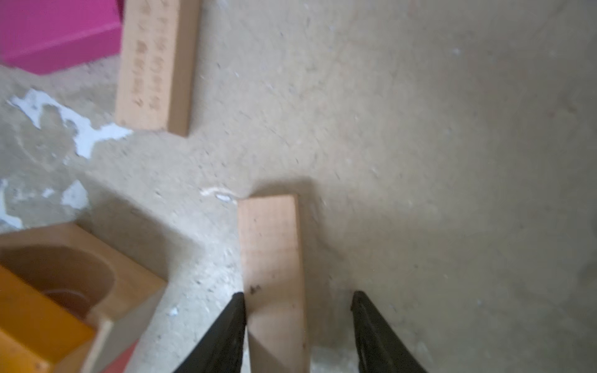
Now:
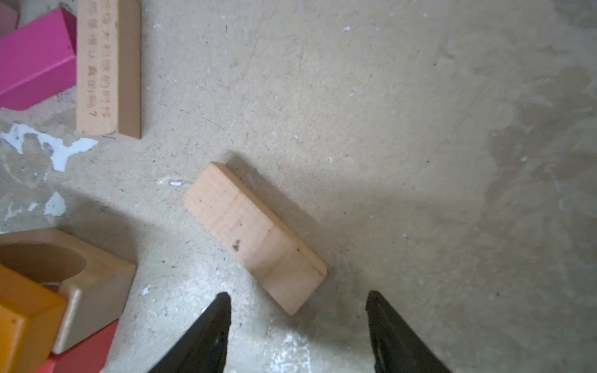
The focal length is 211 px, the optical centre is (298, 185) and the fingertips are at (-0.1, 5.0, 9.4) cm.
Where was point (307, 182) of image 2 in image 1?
[379, 224]
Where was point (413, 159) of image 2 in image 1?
[504, 221]
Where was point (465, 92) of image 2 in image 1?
[582, 154]
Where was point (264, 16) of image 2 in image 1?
[357, 16]
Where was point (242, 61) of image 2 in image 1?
[323, 66]
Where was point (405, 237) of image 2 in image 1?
[480, 305]
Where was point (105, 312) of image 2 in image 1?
[130, 336]
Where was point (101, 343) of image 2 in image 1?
[118, 364]
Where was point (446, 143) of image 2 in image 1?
[546, 210]
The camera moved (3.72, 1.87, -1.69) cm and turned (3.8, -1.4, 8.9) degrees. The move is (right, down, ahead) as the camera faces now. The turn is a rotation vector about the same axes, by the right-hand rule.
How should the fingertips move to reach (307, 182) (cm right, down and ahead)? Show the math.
Match in image 1: (379, 224)
Lens distortion: small
Corrected for the turn = (379, 224) rotated by (-3.8, 1.4, -8.9) degrees = (392, 225)
Parallax in x = 392 - 307 = 85 px
Pixels from centre = 392 - 298 = 94 px
Depth = (focal length * move right - pixels from centre * move ahead) / parallax = (211 * 3.72 - 94 * (-1.69)) / 85 = (784.92 - (-158.86)) / 85 = 943.78 / 85 = 11.1 cm
Right of the camera = (x - centre x) * depth / focal length = (307 - 298) * 11.1 / 211 = 0.5 cm
Down from the camera = (y - centre y) * depth / focal length = (182 - 185) * 11.1 / 211 = -0.2 cm
Offset = (right, down, depth) - fingertips = (0.5, -0.2, 11.1) - (-0.1, 5.0, 9.4) = (0.6, -5.2, 1.7) cm
Is that point where the fingertips would close? no
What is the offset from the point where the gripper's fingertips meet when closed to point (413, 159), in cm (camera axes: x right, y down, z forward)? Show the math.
Match in image 1: (504, 221)
Lens distortion: small
Corrected for the turn = (504, 221) rotated by (-3.8, 1.4, -8.9) degrees = (521, 203)
Parallax in x = 521 - 413 = 108 px
Pixels from centre = 521 - 298 = 223 px
Depth = (focal length * move right - pixels from centre * move ahead) / parallax = (211 * 3.72 - 223 * (-1.69)) / 108 = (784.92 - (-376.87)) / 108 = 1161.79 / 108 = 10.8 cm
Right of the camera = (x - centre x) * depth / focal length = (413 - 298) * 10.8 / 211 = 5.9 cm
Down from the camera = (y - centre y) * depth / focal length = (159 - 185) * 10.8 / 211 = -1.3 cm
Offset = (right, down, depth) - fingertips = (5.9, -1.3, 10.8) - (-0.1, 5.0, 9.4) = (6.0, -6.3, 1.4) cm
Is that point where the fingertips would close? no
